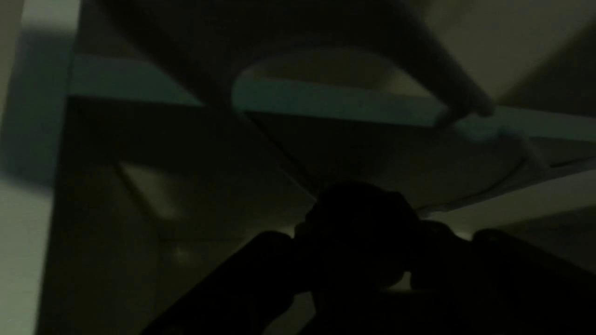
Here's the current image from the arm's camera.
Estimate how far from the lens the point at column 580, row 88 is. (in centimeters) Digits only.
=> 48.9
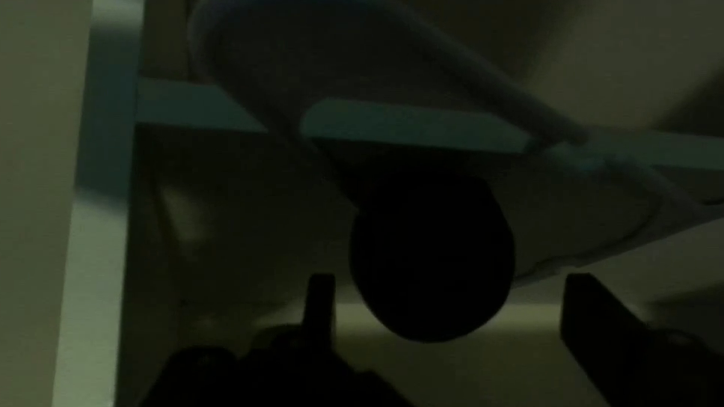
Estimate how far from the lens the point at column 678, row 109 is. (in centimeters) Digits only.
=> 56.0
